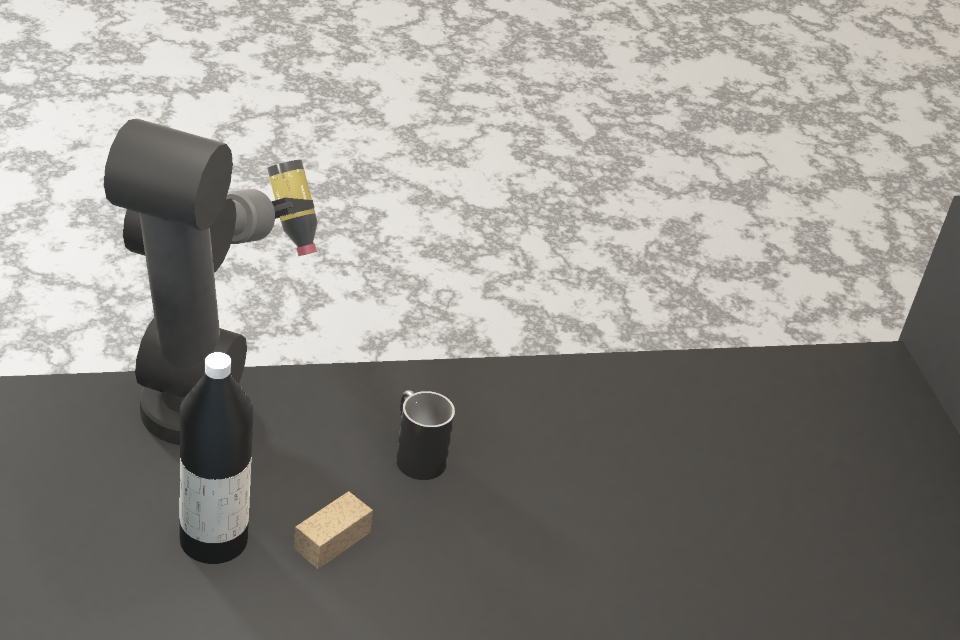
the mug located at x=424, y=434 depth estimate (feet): 7
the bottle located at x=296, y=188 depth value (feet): 8
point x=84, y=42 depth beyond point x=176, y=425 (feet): 8
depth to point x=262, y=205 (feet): 7
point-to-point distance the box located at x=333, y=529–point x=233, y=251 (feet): 6
